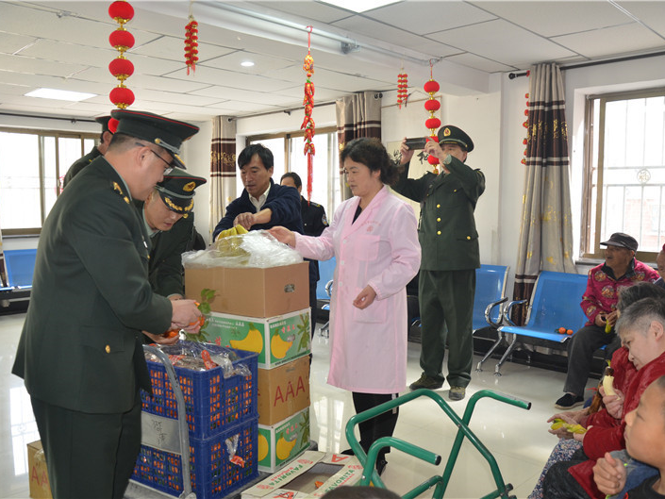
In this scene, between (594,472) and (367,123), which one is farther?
(367,123)

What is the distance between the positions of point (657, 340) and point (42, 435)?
2.00 m

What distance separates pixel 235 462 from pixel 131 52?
3660mm

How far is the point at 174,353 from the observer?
2.44m

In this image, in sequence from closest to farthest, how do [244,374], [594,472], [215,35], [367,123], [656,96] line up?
[594,472] → [244,374] → [215,35] → [656,96] → [367,123]

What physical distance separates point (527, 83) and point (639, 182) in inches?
54.0

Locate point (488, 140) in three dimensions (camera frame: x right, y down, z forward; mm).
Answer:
(1556, -1093, 5567)

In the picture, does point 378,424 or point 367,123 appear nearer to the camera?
point 378,424

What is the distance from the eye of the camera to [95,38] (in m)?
4.21

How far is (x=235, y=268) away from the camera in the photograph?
247 centimetres

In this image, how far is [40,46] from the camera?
14.7 feet

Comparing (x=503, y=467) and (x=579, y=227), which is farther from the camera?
(x=579, y=227)

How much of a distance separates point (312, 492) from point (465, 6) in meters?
2.97

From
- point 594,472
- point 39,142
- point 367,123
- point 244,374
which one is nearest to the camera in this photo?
point 594,472

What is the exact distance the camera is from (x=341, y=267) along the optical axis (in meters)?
2.73

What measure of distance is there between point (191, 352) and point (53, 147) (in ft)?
24.7

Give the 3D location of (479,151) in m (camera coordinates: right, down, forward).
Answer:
(1.49, -0.99, 5.63)

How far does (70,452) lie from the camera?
5.28 ft

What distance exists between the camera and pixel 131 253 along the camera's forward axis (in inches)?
62.3

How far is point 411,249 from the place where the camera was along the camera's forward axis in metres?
2.62

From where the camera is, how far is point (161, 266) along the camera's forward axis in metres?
2.57

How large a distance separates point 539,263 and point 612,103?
164cm

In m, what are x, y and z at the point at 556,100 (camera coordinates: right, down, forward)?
(2.02, -1.34, 5.01)
